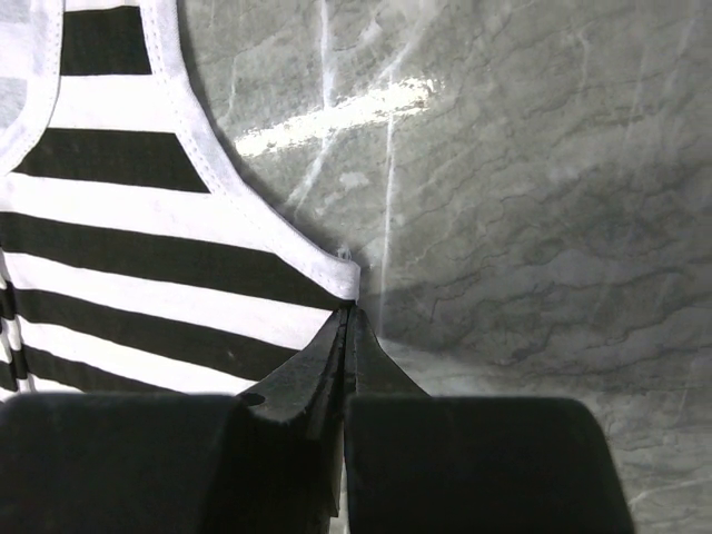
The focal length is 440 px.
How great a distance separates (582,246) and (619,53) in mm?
47

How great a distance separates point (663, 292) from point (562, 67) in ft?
0.21

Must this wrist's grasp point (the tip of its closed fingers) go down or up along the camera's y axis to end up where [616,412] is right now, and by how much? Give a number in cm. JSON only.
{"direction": "down", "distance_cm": 2.6}

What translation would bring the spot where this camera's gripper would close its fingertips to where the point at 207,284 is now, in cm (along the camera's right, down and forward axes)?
(-5.5, -1.1, 1.7)

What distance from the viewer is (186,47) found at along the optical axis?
0.14 m

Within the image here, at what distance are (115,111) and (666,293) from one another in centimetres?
18.1

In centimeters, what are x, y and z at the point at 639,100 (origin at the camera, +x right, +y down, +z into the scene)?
(6.4, -3.8, 10.1)

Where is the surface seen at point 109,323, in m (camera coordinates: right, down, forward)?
(-0.115, 0.026, 0.195)

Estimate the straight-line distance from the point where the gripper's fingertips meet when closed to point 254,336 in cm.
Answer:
4.3

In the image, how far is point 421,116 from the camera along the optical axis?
11.9 cm

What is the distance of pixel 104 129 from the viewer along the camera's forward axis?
156 millimetres

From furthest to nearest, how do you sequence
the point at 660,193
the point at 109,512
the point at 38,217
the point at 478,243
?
the point at 38,217
the point at 478,243
the point at 660,193
the point at 109,512

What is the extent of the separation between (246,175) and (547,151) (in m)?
0.09

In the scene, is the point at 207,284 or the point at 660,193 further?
the point at 207,284

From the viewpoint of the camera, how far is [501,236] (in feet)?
0.41

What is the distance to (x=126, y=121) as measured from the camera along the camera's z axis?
0.496ft

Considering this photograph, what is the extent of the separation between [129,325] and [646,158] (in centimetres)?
20.0

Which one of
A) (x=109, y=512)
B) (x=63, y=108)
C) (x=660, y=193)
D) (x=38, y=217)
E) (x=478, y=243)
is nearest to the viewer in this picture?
(x=109, y=512)

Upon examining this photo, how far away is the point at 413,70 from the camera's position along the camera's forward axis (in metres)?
0.12

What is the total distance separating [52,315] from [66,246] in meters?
0.04

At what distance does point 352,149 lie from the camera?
130mm

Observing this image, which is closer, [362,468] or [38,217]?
[362,468]

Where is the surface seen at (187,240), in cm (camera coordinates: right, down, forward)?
(-6.6, -0.9, 16.2)

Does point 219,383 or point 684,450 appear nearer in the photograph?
point 684,450

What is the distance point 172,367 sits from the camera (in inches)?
7.55

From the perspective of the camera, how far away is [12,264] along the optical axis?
0.20m

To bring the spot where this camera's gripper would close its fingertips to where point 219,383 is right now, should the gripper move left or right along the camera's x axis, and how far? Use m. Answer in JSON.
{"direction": "left", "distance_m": 0.056}
